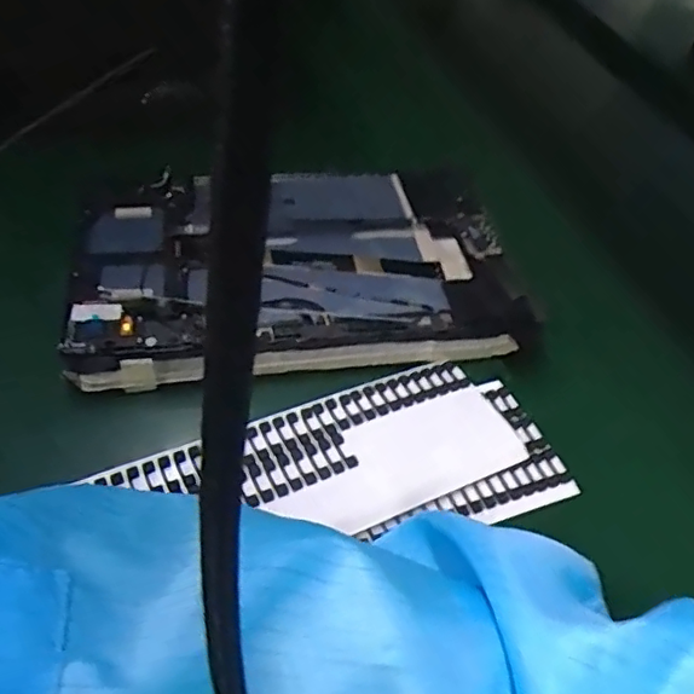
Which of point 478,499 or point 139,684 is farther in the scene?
point 478,499

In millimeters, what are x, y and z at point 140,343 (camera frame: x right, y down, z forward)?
(-99, -1, 331)

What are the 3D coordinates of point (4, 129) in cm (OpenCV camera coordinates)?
(-22.3, -14.1, 45.1)

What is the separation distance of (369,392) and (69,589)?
20.6cm

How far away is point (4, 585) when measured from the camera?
0.15 meters

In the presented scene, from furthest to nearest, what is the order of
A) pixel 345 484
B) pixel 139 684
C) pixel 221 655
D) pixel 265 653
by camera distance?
pixel 345 484
pixel 265 653
pixel 139 684
pixel 221 655

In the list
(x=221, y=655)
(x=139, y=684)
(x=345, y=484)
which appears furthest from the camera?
(x=345, y=484)

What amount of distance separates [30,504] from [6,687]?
50 mm

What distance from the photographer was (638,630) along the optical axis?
208 millimetres

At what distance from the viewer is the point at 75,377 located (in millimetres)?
329

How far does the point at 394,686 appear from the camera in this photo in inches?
7.56

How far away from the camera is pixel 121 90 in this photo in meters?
0.44

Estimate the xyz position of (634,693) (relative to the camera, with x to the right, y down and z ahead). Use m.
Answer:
(0.081, 0.098, 0.195)

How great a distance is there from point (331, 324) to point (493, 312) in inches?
3.52

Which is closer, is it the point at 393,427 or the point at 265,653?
the point at 265,653

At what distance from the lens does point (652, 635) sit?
0.21 m

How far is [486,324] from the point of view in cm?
37.2

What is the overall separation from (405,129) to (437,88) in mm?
60

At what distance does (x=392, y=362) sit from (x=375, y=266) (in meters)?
0.06

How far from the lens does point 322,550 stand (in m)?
0.20

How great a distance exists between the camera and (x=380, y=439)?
331 millimetres

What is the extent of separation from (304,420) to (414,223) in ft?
0.48
